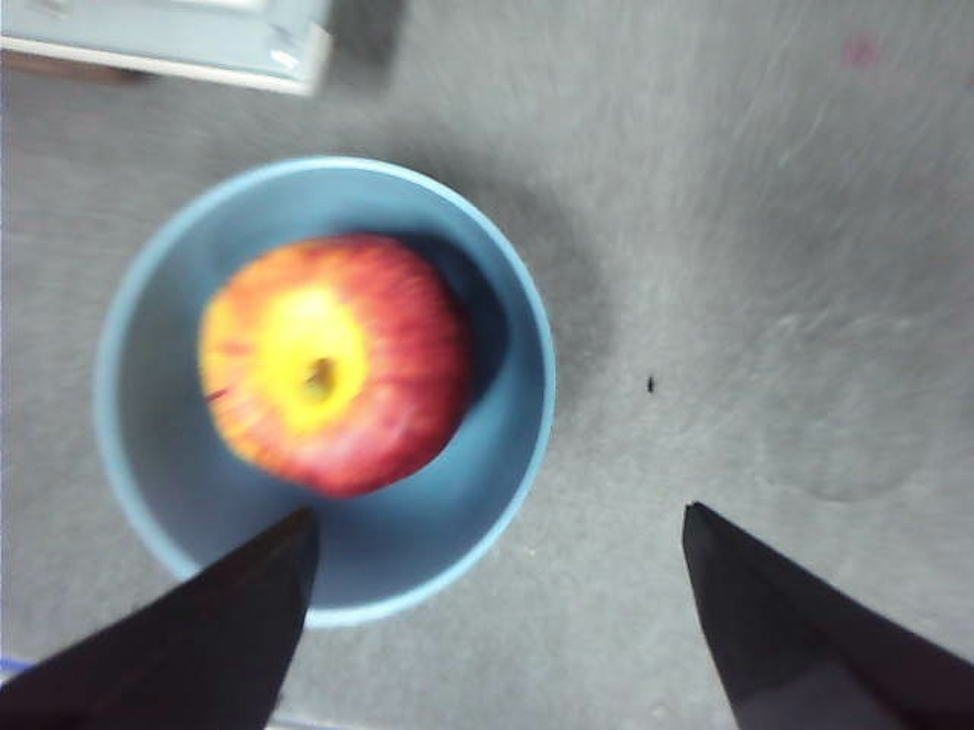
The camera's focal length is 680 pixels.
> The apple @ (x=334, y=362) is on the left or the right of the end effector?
left
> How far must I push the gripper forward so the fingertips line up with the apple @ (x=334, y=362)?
0.055 m
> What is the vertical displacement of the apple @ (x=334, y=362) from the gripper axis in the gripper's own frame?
up by 0.010 m
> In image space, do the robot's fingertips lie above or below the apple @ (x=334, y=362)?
below
